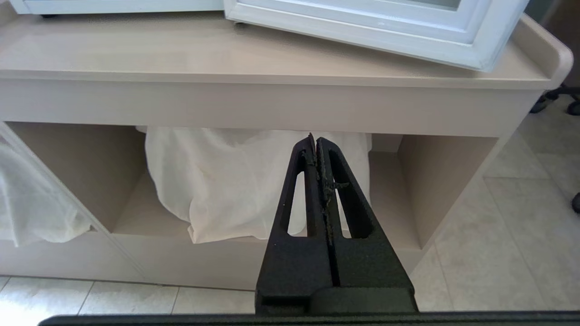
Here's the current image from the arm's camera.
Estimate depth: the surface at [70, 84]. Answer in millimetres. 417 mm
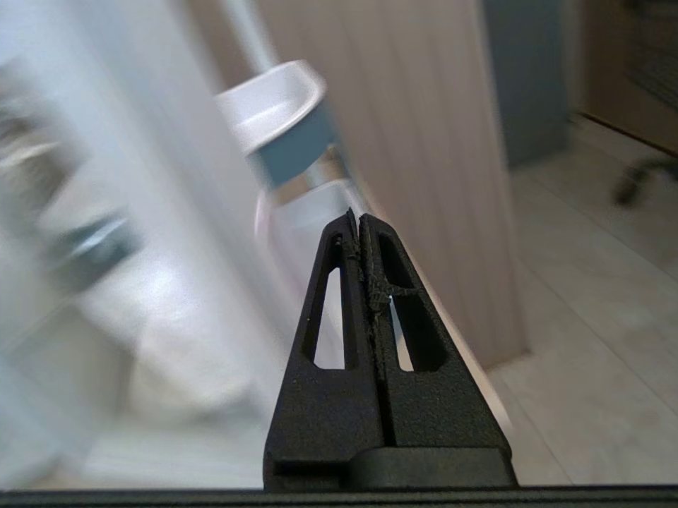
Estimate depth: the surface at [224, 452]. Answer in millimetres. 428 mm
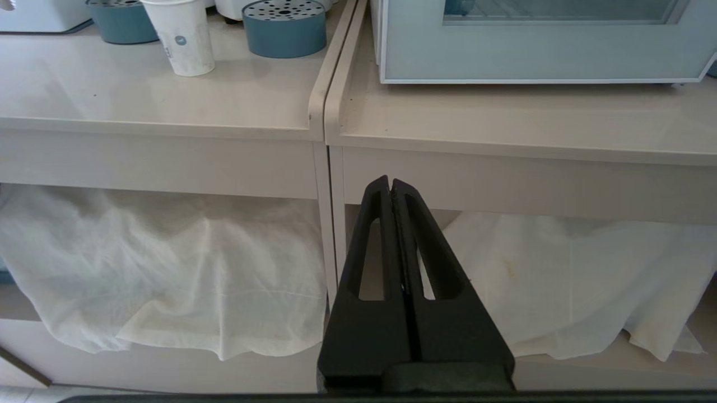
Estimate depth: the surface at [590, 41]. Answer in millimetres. 399 mm
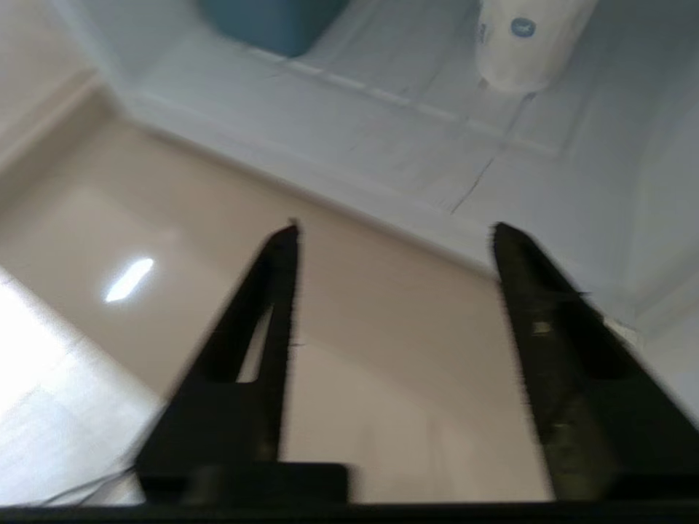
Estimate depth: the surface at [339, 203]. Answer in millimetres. 307 mm
